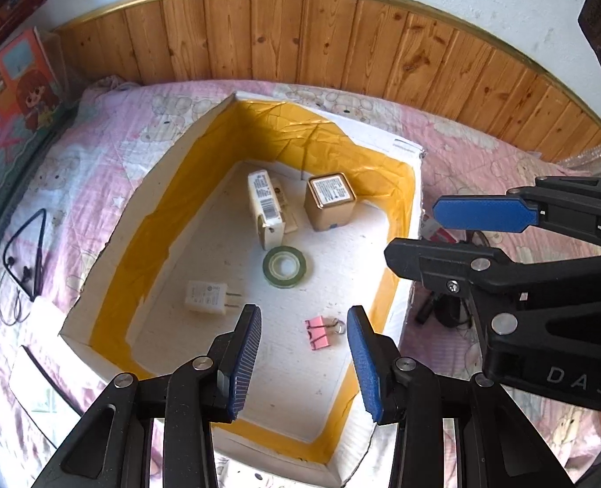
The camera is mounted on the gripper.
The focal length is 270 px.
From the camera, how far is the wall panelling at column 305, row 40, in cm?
The wall panelling at column 305, row 40 sits about 39.4 cm away.
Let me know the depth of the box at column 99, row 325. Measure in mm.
Looks like 181 mm.
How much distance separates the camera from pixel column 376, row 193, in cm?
That's 32.8 cm.
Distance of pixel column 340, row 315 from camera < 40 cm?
Yes.
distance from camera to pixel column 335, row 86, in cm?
Maybe 48.1 cm.
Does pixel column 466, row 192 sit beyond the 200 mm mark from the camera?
Yes.
